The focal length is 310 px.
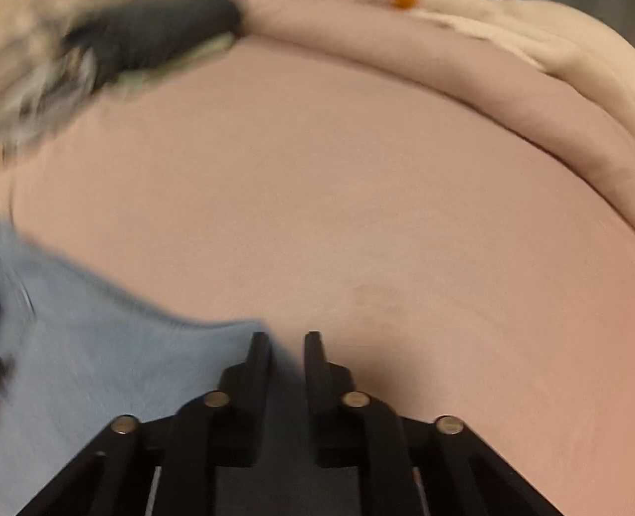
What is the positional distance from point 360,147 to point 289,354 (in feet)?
0.486

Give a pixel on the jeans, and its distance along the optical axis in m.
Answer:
(93,360), 0.104 m

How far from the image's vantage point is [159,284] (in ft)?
0.423

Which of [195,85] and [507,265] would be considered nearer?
[507,265]

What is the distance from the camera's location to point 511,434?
3.93 inches

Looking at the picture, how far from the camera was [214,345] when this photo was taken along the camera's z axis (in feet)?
0.378

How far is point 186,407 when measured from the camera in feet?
0.225

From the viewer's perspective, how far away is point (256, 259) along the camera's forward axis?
14.2cm

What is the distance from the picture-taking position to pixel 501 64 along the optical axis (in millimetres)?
240

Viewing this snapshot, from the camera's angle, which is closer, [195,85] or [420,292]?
[420,292]

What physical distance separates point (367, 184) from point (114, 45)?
0.995 ft

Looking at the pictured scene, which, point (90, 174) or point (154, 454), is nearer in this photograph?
point (154, 454)

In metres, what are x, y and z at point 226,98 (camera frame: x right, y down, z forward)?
(-0.077, -0.141, 0.234)

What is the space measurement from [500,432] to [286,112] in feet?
0.826

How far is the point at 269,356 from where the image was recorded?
105 mm

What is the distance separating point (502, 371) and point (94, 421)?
18.6 centimetres

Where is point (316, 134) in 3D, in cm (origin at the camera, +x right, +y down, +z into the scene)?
(0.0, -8.8, 20.5)

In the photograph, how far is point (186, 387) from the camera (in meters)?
0.104
